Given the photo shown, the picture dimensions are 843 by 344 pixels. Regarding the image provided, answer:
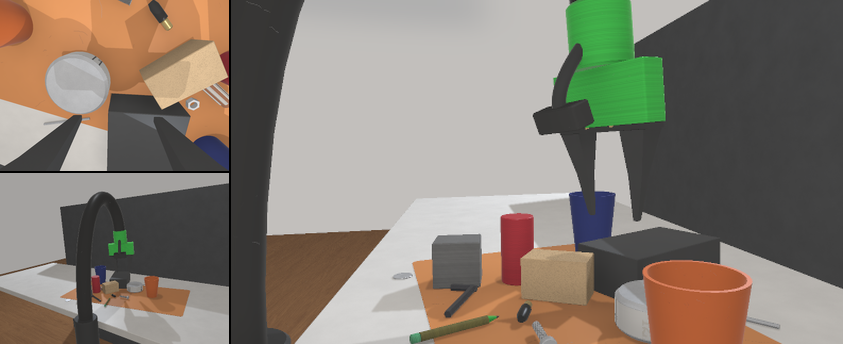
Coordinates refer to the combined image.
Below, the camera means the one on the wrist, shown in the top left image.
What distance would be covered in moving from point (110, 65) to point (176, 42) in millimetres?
95

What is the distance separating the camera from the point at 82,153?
26.2 cm

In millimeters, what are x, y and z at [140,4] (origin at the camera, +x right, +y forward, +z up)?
(32, 166, 101)

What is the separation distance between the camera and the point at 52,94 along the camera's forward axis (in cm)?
17.8

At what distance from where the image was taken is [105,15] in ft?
0.566

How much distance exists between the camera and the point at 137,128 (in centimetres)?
16.7

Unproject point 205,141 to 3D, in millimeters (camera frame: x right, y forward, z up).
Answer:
(149, 220, -92)

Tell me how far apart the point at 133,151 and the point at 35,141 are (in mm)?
195

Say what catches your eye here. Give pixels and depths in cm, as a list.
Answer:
- can [78, 82]: 17.0 cm
- plug [160, 14]: 15.8 cm
- screwdriver [218, 95]: 18.3 cm
- nut [194, 105]: 20.7 cm
- box [184, 72]: 14.4 cm

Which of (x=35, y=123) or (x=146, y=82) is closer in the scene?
(x=146, y=82)

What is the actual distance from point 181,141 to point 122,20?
155 millimetres

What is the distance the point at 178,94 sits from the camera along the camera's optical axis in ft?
0.503

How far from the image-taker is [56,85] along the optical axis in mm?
174

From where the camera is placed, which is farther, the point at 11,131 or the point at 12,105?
the point at 11,131

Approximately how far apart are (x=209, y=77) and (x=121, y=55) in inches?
4.25

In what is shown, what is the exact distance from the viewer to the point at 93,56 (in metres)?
0.179

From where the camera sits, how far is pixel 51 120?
0.782 ft

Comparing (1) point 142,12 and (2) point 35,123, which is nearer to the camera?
(1) point 142,12
